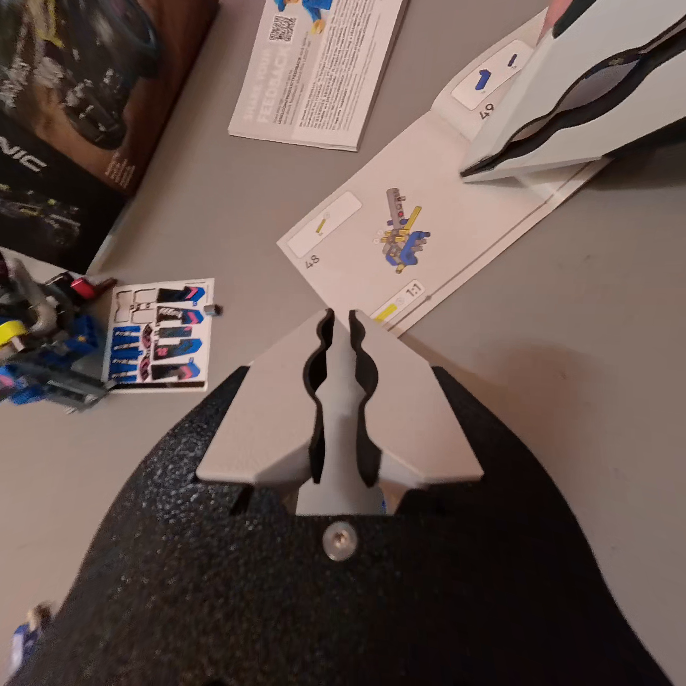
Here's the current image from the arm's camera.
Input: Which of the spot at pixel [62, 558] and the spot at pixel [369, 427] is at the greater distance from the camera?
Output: the spot at pixel [62, 558]
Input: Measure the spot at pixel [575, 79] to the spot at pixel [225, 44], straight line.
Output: 26.2 centimetres
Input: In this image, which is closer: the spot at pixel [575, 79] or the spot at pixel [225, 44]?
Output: the spot at pixel [575, 79]
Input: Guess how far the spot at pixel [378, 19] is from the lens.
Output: 20.0 centimetres
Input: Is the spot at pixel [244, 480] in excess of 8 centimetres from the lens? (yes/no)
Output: no
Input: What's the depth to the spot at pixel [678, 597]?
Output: 12.8 centimetres
